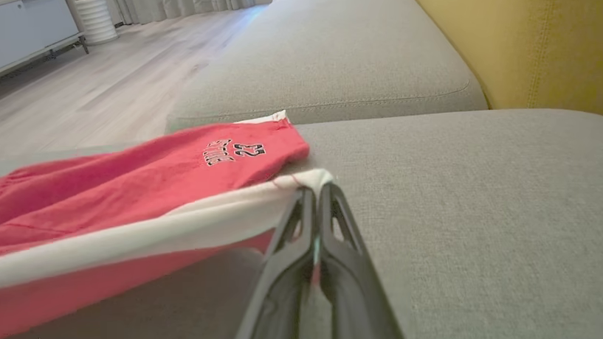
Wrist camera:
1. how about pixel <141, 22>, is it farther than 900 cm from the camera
no
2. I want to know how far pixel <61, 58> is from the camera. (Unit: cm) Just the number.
285.7
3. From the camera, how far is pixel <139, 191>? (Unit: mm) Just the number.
324
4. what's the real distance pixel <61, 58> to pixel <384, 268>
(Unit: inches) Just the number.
133.5
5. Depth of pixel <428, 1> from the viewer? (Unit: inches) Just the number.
43.6
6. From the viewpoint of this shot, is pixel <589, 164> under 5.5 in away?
no
